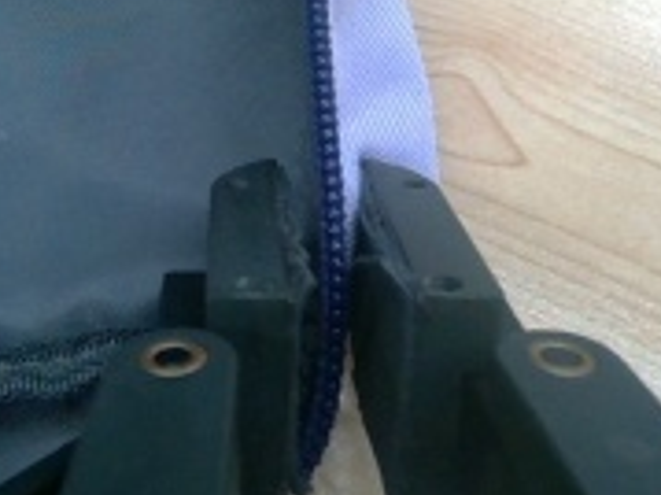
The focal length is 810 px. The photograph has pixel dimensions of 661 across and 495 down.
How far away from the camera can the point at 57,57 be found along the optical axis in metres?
0.125

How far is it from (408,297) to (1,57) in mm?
87

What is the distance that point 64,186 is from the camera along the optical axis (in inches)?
4.33

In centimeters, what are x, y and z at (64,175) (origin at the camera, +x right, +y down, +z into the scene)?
(-3.8, -1.0, 11.1)

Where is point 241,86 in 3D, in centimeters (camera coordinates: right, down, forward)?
(-1.4, -2.5, 12.1)

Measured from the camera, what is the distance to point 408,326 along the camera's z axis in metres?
0.074

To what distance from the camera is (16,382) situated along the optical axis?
94 mm

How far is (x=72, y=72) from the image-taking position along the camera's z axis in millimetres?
123

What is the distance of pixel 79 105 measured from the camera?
0.391ft

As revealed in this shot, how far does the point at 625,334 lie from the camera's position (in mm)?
119

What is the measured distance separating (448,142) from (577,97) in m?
0.024

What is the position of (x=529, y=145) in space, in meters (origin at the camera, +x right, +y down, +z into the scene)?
(0.032, -0.017, 0.132)

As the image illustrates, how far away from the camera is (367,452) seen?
0.100 m

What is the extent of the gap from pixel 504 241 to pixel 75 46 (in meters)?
0.075

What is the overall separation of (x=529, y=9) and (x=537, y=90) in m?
0.017

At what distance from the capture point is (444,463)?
0.254 ft

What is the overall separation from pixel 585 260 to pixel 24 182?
0.083 m
